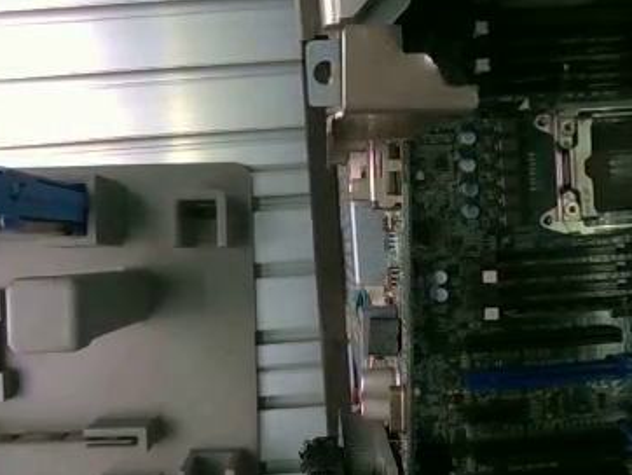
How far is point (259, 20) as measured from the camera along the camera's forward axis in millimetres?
413

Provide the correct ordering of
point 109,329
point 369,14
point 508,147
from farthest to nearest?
1. point 508,147
2. point 109,329
3. point 369,14

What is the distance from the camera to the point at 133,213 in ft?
1.341

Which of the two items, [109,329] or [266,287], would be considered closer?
[109,329]

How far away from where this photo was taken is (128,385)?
407mm

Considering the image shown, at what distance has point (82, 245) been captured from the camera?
0.375 meters

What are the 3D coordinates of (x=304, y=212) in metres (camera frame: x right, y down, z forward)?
(-0.007, -0.015, 0.410)

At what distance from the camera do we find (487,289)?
384 millimetres

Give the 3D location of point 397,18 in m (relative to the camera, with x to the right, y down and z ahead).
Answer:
(0.030, -0.082, 0.260)

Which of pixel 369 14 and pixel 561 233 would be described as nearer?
pixel 369 14

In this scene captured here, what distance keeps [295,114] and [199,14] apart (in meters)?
0.082

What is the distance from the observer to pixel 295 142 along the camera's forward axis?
41.1cm

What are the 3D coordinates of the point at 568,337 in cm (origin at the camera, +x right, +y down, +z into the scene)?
(14.5, 5.8, 38.7)

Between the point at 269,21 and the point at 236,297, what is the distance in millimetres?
164

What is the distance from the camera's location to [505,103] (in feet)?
1.277

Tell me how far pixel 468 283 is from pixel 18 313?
235 mm

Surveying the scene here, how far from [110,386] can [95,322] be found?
0.129 metres

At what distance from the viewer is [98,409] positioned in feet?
1.334

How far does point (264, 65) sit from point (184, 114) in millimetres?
56

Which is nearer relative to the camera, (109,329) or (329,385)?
(109,329)

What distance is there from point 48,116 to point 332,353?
0.220 meters

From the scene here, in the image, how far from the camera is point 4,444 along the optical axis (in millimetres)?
388

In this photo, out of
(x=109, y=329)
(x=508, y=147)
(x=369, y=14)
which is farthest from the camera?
(x=508, y=147)
